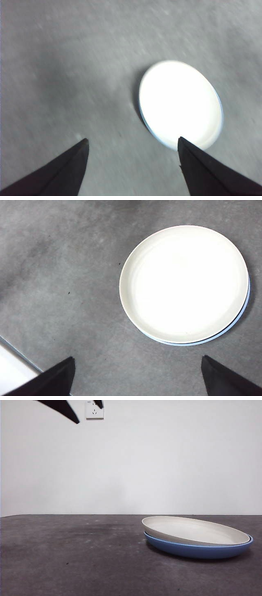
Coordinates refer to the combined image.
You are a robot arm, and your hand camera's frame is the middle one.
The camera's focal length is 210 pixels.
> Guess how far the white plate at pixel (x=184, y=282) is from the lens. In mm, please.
It's about 370 millimeters away.
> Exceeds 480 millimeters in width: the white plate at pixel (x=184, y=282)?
no
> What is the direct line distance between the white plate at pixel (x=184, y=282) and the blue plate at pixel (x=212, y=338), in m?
Roughly 0.111 meters in a straight line.
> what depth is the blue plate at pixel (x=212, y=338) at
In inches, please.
Depth: 12.4 inches.
